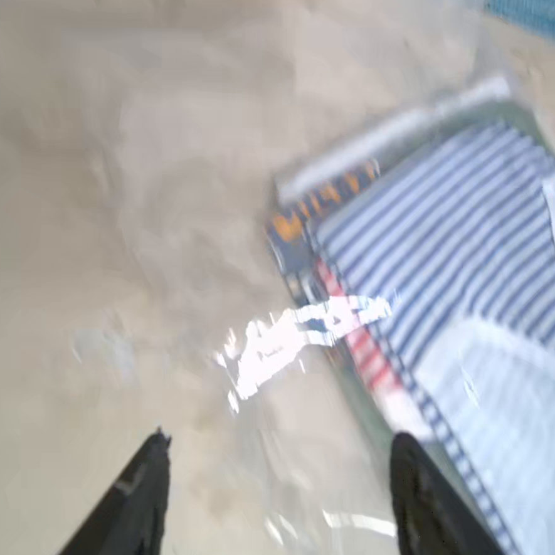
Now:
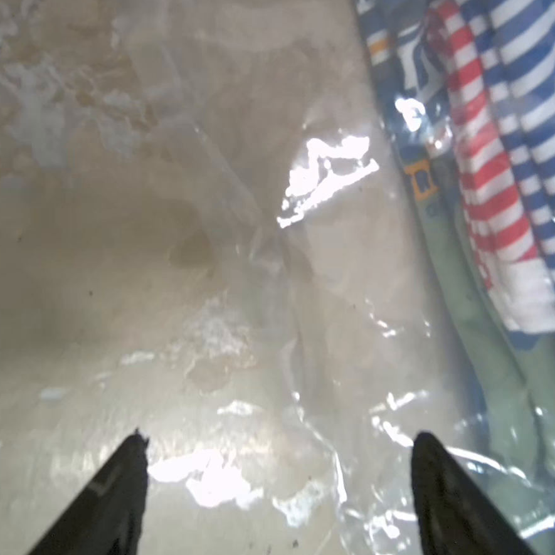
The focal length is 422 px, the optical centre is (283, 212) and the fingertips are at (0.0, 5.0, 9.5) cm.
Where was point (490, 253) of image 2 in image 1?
[373, 391]
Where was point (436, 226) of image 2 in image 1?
[348, 382]
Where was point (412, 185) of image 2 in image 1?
[330, 360]
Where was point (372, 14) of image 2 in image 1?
[288, 272]
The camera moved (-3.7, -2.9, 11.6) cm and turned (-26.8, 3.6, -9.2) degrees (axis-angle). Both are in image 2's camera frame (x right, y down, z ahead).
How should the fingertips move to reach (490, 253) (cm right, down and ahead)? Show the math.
Same point in image 1: (373, 391)
Lens distortion: small
Corrected for the turn = (373, 391) rotated by (26.8, -3.6, 9.2) degrees = (327, 193)
Shift in x = 327 − 490 = -163 px
Pixels from centre = 327 − 283 = 44 px
Depth = (focal length × move right − pixels from centre × move ahead) / shift = (422 × (-3.7) − 44 × 11.6) / (-163) = (-1561.4 − 510.4) / (-163) = -2071.8 / (-163) = 12.7 cm
Right of the camera = (x − centre x) × depth / focal length = (490 − 283) × 12.7 / 422 = 6.2 cm
Down from the camera = (y − centre y) × depth / focal length = (253 − 212) × 12.7 / 422 = 1.2 cm
Offset = (right, down, depth) − fingertips = (6.2, 1.2, 12.7) − (0.0, 5.0, 9.5) = (6.2, -3.8, 3.2) cm
Would the fingertips close on that exact spot? no
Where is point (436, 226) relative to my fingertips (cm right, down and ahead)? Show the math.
Same point in image 1: (348, 382)
Lens distortion: small
Corrected for the turn = (348, 382) rotated by (26.8, -3.6, 9.2) degrees = (307, 182)
Shift in x = 307 − 436 = -129 px
Pixels from centre = 307 − 283 = 24 px
Depth = (focal length × move right − pixels from centre × move ahead) / shift = (422 × (-3.7) − 24 × 11.6) / (-129) = (-1561.4 − 278.4) / (-129) = -1839.8 / (-129) = 14.3 cm
Right of the camera = (x − centre x) × depth / focal length = (436 − 283) × 14.3 / 422 = 5.2 cm
Down from the camera = (y − centre y) × depth / focal length = (226 − 212) × 14.3 / 422 = 0.5 cm
Offset = (right, down, depth) − fingertips = (5.2, 0.5, 14.3) − (0.0, 5.0, 9.5) = (5.2, -4.5, 4.8) cm
Would the fingertips close on that exact spot? no
